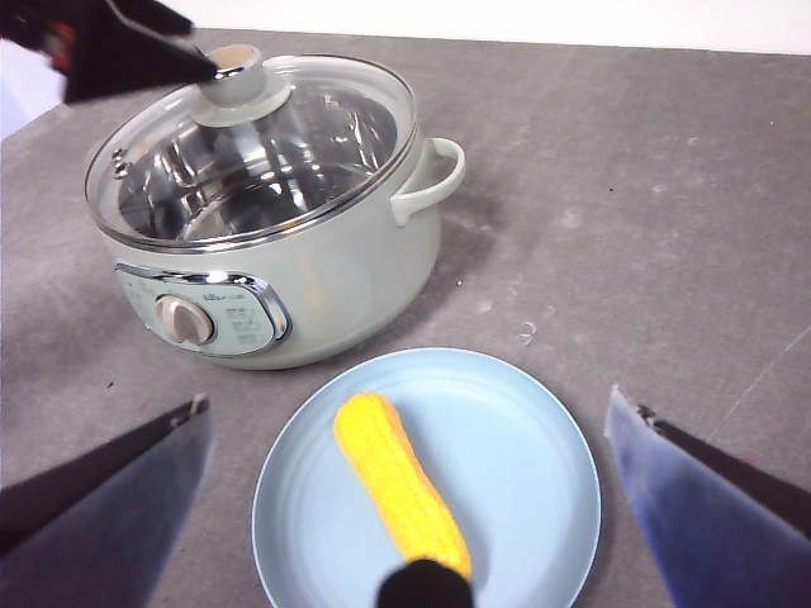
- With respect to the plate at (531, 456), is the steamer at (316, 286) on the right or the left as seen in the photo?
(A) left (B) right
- A
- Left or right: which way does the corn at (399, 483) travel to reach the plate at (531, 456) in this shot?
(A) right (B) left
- A
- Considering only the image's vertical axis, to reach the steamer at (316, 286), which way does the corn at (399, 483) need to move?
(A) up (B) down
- A
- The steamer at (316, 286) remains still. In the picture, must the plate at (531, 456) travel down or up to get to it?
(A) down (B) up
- B
